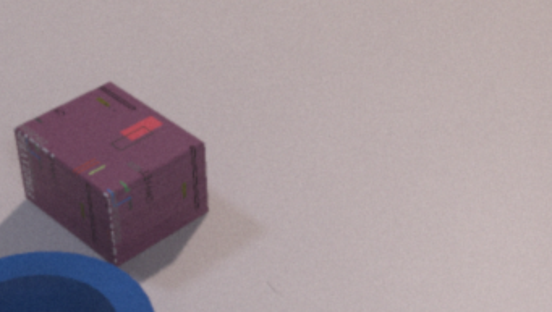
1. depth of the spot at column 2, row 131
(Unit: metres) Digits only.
0.658
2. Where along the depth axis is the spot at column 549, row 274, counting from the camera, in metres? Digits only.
0.564
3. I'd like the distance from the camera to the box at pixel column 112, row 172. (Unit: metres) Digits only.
0.557
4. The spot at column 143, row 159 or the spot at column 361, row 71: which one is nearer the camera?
spot at column 143, row 159
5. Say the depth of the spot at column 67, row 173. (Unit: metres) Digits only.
0.564
